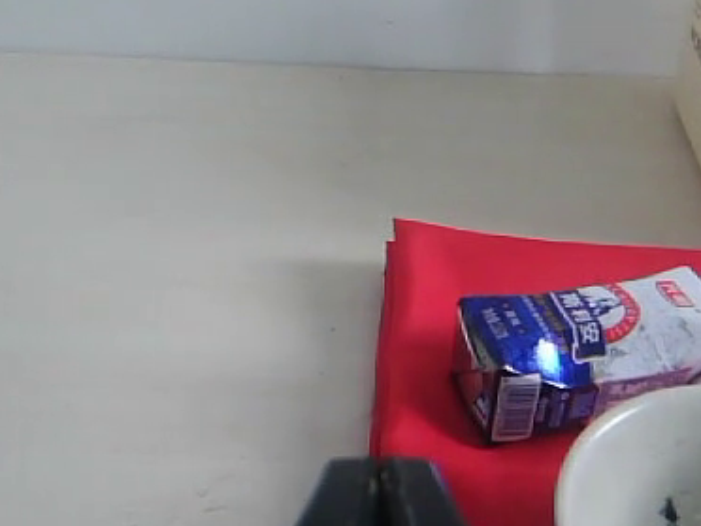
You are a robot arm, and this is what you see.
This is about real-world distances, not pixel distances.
The distance separating the spot at pixel (225, 76) and the spot at pixel (626, 10) is roughly 279 millimeters.
The straight-line distance between the spot at pixel (515, 511) and the spot at pixel (375, 359) is 102 millimeters.
Comparing how far the spot at pixel (626, 10) and the spot at pixel (515, 511) are from the camera, the farther is the spot at pixel (626, 10).
Of the spot at pixel (675, 511) and the spot at pixel (225, 76), the one sitting further away is the spot at pixel (225, 76).
In this image, the depth of the spot at pixel (68, 425) is roughly 373 millimeters.
A string stretched from the spot at pixel (675, 511) to the spot at pixel (68, 425) would measure 231 millimeters.
Along the camera's viewing axis, the spot at pixel (375, 359) is 404 millimeters out.
Seen from the camera, the spot at pixel (551, 447) lies at a depth of 353 millimeters.
